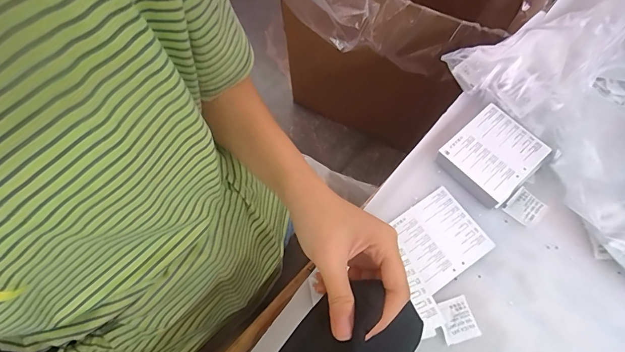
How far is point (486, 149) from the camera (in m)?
0.442
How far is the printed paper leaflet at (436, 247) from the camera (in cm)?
43.3
